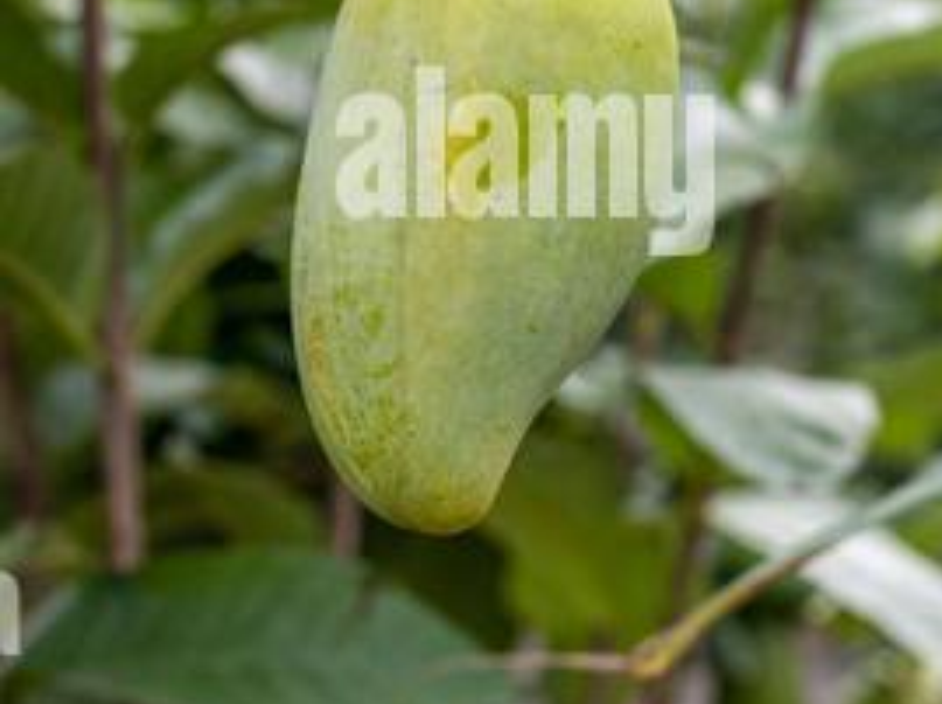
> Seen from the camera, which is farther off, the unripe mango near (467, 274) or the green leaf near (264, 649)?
green leaf
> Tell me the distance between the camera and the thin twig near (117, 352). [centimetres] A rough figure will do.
99
